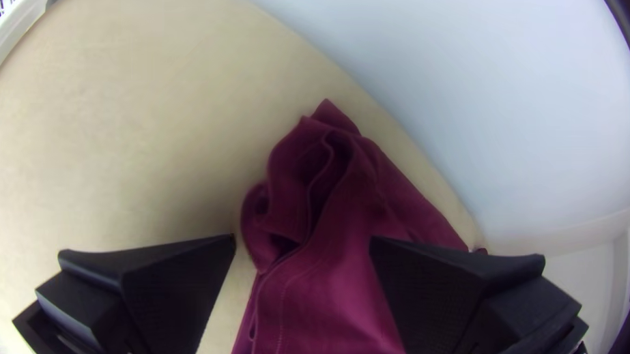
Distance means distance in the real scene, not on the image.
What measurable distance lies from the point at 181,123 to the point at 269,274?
0.092 metres

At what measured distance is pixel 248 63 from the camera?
0.143m

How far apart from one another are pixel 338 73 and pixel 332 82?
0.77 inches

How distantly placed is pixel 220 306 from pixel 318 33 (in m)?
0.336

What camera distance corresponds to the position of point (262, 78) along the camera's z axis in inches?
5.83

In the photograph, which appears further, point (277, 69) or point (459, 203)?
point (459, 203)

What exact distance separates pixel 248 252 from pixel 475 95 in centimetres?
40.4

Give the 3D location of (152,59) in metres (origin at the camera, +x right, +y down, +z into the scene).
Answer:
(-0.092, -0.069, 0.099)

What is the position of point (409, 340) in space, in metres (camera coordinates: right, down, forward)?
(0.038, 0.063, 0.070)

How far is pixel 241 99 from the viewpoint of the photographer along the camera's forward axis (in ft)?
0.443

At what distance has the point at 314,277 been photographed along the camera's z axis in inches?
4.88

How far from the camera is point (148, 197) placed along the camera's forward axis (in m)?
0.091

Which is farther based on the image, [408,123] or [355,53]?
[408,123]

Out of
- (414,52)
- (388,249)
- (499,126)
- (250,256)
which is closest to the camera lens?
(388,249)

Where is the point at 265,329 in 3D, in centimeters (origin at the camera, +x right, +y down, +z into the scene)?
(-2.6, 8.2, 10.5)

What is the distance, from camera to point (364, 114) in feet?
0.714

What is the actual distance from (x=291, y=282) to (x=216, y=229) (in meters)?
0.049

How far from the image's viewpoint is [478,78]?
281 millimetres

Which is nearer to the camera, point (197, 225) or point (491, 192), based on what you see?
point (197, 225)

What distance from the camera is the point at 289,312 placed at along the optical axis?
11.5 centimetres

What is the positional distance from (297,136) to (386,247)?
8.0 cm

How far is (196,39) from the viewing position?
0.119 metres

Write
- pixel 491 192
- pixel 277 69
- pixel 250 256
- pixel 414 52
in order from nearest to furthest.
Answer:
pixel 250 256, pixel 277 69, pixel 414 52, pixel 491 192
